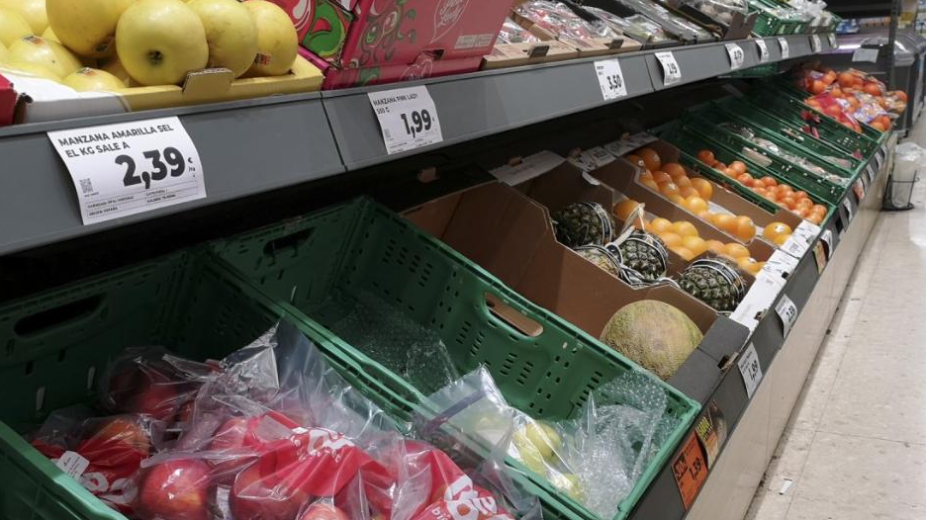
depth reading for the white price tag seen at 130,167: 33.9 inches
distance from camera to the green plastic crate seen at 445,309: 58.9 inches
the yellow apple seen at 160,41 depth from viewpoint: 36.6 inches
